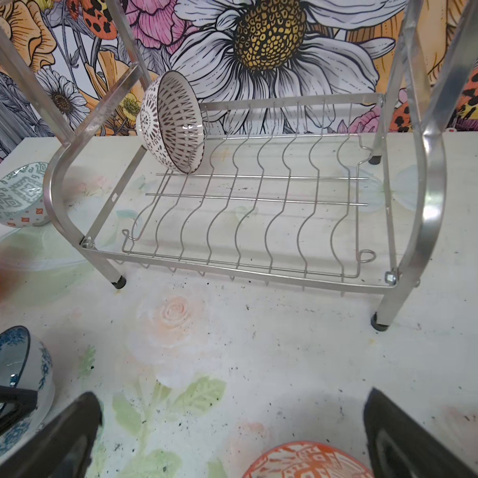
Input: in the photo, which way should the gripper shift sideways to get out of the way of the blue floral bowl at (5, 364)?
Output: right
Input: Which way across the photo must the blue floral bowl at (5, 364) be dragged so that it reaches the white bowl at (170, 120)? Answer right or left.
Output: right
Input: Camera directions only: what left/right, up/down and forward/back move takes the white bowl at (170, 120) to the dish rack at (300, 178)? (Unit: millimeters) Positive means left and down and forward.
Output: (-189, +77, +4)
Input: To bring the blue floral bowl at (5, 364) over to the white bowl at (170, 120), does the robot need to move it down or up in the image?
Output: up
Input: Picture the gripper moving 300 mm forward the way it points: would its fingertips end up past the blue floral bowl at (5, 364)?
Output: yes
